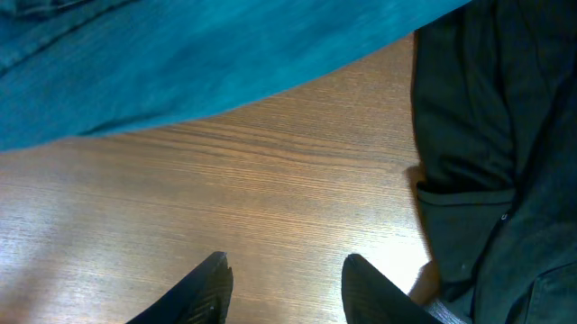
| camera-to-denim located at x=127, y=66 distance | 295 mm |
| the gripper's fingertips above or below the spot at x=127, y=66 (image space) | below |
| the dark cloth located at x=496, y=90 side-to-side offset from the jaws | right: 210 mm |
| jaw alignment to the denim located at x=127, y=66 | left: 162 mm, then up: 37 mm |
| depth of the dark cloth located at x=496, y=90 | 291 mm |
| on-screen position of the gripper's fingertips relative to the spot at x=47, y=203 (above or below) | below |
